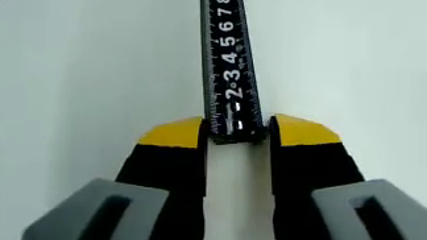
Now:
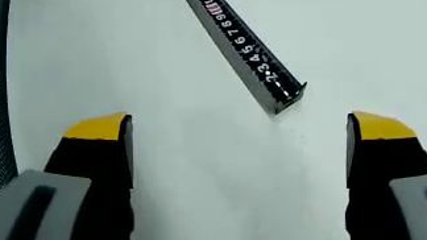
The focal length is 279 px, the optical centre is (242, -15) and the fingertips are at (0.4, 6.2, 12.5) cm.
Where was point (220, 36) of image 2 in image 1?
[207, 13]
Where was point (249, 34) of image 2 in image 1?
[241, 23]
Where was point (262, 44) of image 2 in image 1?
[248, 42]
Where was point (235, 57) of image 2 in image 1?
[207, 45]
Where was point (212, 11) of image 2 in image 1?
out of view
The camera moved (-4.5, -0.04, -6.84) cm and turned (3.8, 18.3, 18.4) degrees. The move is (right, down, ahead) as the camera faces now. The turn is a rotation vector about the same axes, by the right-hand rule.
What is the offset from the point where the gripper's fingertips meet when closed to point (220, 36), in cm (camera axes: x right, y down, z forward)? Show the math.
In image 1: (207, 13)
Lens distortion: small
Corrected for the turn = (207, 13) rotated by (-3.8, -18.3, -18.4) degrees = (125, 61)
Parallax in x = 125 − 220 = -95 px
Pixels from centre = 125 − 242 = -117 px
Depth = (focal length × move right − pixels from centre × move ahead) ÷ parallax = (279 × (-4.5) − (-117) × (-6.84)) ÷ (-95) = (-1255.5 − 800.28) ÷ (-95) = -2055.78 ÷ (-95) = 21.6 cm
Right of the camera = (x − centre x) × depth ÷ focal length = (220 − 242) × 21.6 ÷ 279 = -1.7 cm
Down from the camera = (y − centre y) × depth ÷ focal length = (36 − (-15)) × 21.6 ÷ 279 = 3.9 cm
From the fingertips = (right, down, depth) − fingertips = (-1.7, 3.9, 21.6) − (0.4, 6.2, 12.5) = (-2.1, -2.3, 9.1) cm
If I closed now, would that point be between the fingertips? no
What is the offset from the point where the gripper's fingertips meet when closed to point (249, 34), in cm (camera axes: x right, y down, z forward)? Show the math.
In image 1: (241, 23)
Lens distortion: small
Corrected for the turn = (241, 23) rotated by (-3.8, -18.3, -18.4) degrees = (166, 57)
Parallax in x = 166 − 249 = -83 px
Pixels from centre = 166 − 242 = -76 px
Depth = (focal length × move right − pixels from centre × move ahead) ÷ parallax = (279 × (-4.5) − (-76) × (-6.84)) ÷ (-83) = (-1255.5 − 519.84) ÷ (-83) = -1775.34 ÷ (-83) = 21.4 cm
Right of the camera ≈ 0.6 cm
Down from the camera ≈ 3.9 cm
From the fingertips = (right, down, depth) − fingertips = (0.6, 3.9, 21.4) − (0.4, 6.2, 12.5) = (0.2, -2.3, 8.9) cm
If I closed now, would that point be between the fingertips? no
